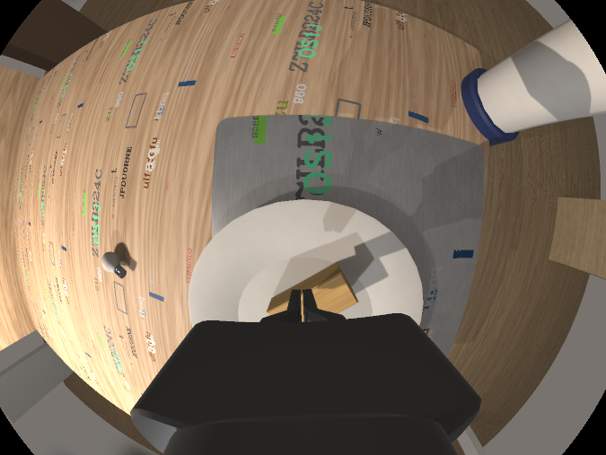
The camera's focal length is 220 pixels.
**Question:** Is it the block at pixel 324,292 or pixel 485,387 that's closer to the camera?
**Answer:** the block at pixel 324,292

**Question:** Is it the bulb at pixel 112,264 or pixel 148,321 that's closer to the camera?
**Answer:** the bulb at pixel 112,264

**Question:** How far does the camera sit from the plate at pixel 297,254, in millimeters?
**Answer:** 177 mm

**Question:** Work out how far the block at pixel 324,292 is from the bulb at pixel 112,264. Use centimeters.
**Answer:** 22.9 cm

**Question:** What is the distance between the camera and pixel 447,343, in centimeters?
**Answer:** 19.1 cm

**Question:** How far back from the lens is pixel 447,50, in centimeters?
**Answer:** 15.1 cm

